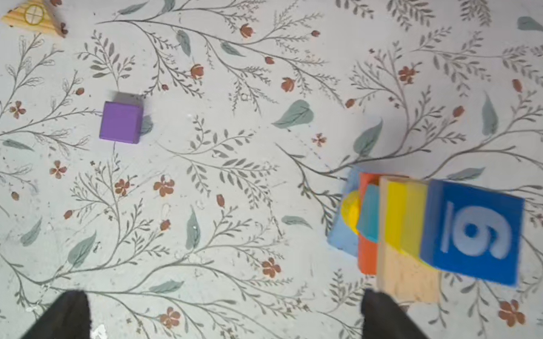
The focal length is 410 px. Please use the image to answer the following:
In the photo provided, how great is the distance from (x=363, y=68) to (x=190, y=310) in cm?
23.1

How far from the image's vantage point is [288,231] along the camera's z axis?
344 mm

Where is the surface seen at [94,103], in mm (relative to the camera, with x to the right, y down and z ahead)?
(-153, -53, 333)

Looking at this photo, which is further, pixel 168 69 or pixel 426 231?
pixel 168 69

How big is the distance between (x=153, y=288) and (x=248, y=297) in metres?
0.08

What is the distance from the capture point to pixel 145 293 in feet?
1.13

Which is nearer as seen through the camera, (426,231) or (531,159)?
(426,231)

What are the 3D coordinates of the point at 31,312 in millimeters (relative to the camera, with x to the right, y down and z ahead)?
(-199, 108, 341)

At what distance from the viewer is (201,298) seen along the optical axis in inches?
13.58

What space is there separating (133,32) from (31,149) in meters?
0.13

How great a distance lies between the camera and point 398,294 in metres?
0.24

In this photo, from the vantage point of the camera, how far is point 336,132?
0.34 metres

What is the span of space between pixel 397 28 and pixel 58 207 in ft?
1.04

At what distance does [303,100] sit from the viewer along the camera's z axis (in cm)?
33.9

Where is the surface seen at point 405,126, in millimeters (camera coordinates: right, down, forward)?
(107, -36, 342)

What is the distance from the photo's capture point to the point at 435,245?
0.16 meters

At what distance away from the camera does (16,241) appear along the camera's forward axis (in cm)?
33.8

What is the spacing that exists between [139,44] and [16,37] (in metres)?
0.11

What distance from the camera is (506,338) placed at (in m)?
0.35

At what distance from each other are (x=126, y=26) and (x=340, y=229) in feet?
0.78
